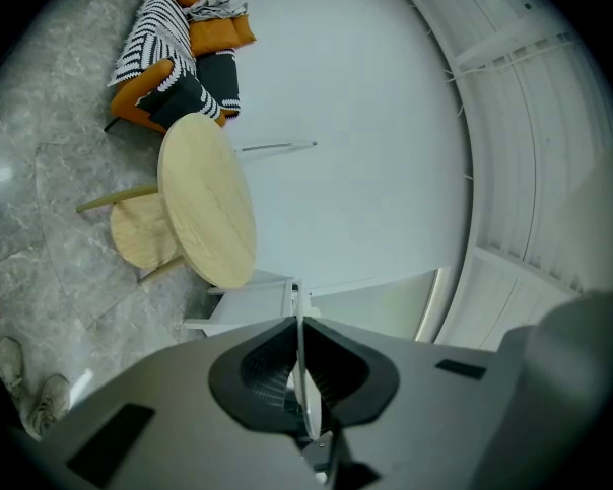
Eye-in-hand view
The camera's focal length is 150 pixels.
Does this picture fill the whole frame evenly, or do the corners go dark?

The corners go dark, as with a wide fisheye lens.

Which is nearer in depth, pixel column 357, row 289 or the table near column 206, row 203?

the table near column 206, row 203

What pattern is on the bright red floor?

The floor is grey, with a marble-like pattern.

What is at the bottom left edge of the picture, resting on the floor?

It is a pair of shoes that someone appears to be wearing.

